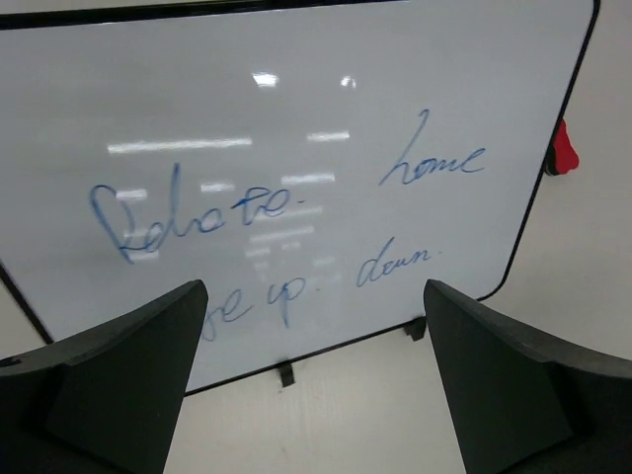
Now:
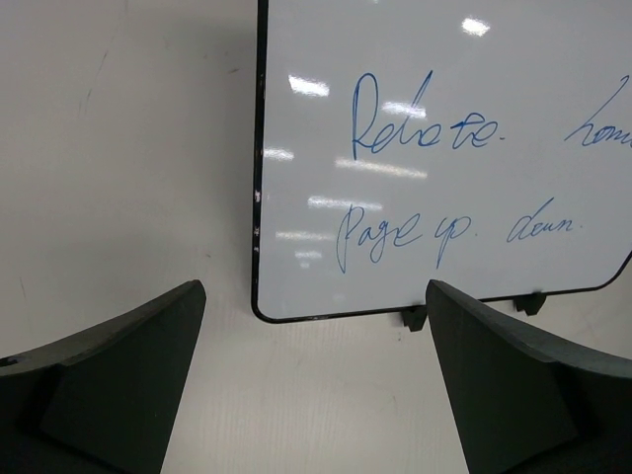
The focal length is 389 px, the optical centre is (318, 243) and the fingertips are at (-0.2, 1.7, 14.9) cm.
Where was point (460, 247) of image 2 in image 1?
[305, 304]
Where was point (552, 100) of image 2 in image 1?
[344, 153]
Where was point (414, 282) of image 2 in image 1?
[269, 344]
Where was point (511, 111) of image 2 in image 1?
[297, 175]
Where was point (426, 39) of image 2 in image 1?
[151, 137]
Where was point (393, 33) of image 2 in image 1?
[106, 142]
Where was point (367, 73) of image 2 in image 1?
[98, 185]
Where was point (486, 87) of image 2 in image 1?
[254, 162]
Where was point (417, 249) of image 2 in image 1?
[254, 318]
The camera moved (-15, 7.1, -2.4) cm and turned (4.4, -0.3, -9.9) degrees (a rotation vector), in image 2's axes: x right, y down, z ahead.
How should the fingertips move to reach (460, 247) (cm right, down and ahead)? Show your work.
In image 1: (305, 304)
Lens distortion: small
With the camera's turn undone = (305, 304) rotated by (-4.4, 0.3, 9.9) degrees = (294, 332)
Parallax in x = 294 - 460 = -166 px
Pixels from centre = 294 - 318 = -24 px
Depth = (focal length · move right - pixels from centre · move ahead) / parallax = (389 · (-15) - (-24) · (-2.4)) / (-166) = (-5835 - 57.6) / (-166) = -5892.6 / (-166) = 35.5 cm
Right of the camera = (x - centre x) · depth / focal length = (460 - 318) · 35.5 / 389 = 13.0 cm
Down from the camera = (y - centre y) · depth / focal length = (247 - 243) · 35.5 / 389 = 0.4 cm
Offset = (right, down, depth) - fingertips = (13.0, 0.4, 35.5) - (-0.2, 1.7, 14.9) = (13.2, -1.3, 20.6) cm
Between the fingers? no
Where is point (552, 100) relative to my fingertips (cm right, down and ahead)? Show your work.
In image 1: (344, 153)
Lens distortion: small
With the camera's turn undone = (344, 153) rotated by (-4.4, 0.3, 9.9) degrees = (358, 190)
Parallax in x = 358 - 552 = -194 px
Pixels from centre = 358 - 318 = 40 px
Depth = (focal length · move right - pixels from centre · move ahead) / parallax = (389 · (-15) - 40 · (-2.4)) / (-194) = (-5835 - (-96)) / (-194) = -5739 / (-194) = 29.6 cm
Right of the camera ≈ 18.1 cm
Down from the camera ≈ -11.0 cm
Offset = (right, down, depth) - fingertips = (18.1, -11.0, 29.6) - (-0.2, 1.7, 14.9) = (18.3, -12.7, 14.7) cm
Between the fingers? no
